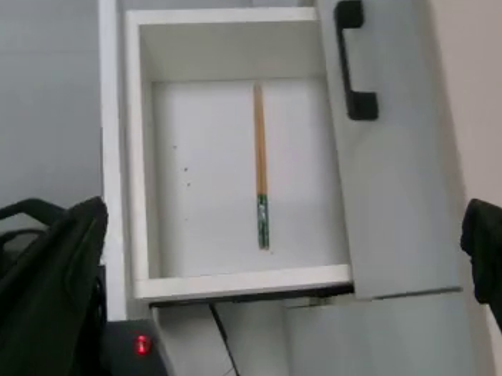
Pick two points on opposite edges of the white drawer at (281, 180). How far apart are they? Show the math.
True size: about 32.7 cm
Opposite edges: (278, 8), (283, 290)
Size in pixels = sqrt((283 - 278)^2 + (290 - 8)^2) = 282 px
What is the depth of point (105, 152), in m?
0.458
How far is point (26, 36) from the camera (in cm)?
104.7
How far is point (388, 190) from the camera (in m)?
0.347
